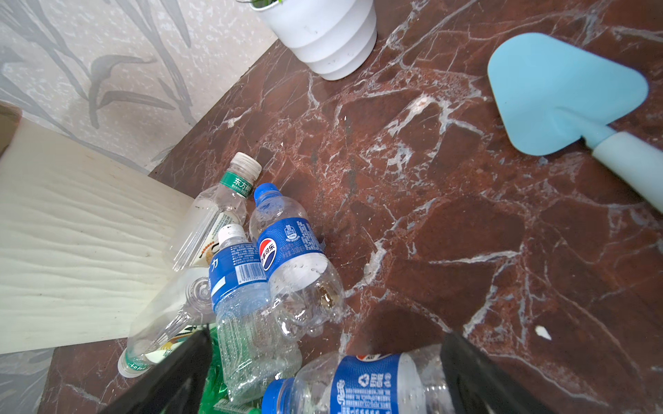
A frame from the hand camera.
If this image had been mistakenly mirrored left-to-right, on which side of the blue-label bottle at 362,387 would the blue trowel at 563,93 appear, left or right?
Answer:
left
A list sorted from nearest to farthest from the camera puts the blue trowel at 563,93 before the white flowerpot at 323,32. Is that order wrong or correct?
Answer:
correct
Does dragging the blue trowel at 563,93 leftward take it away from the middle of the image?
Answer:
no
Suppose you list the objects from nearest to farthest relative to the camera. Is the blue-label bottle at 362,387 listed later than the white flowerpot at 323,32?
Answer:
no
